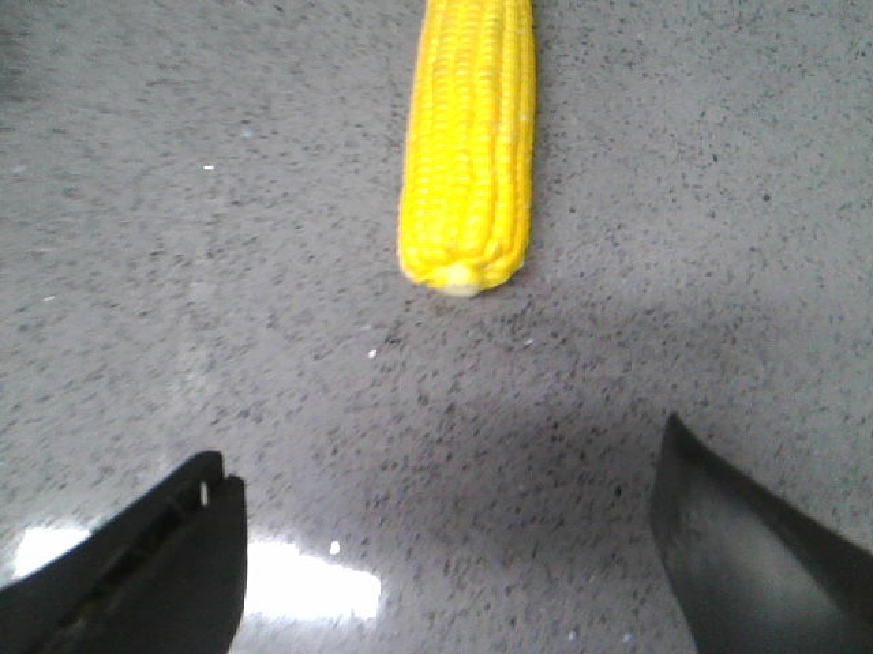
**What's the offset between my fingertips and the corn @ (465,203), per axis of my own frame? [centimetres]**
Move 1 cm right, 2 cm up and 14 cm forward.

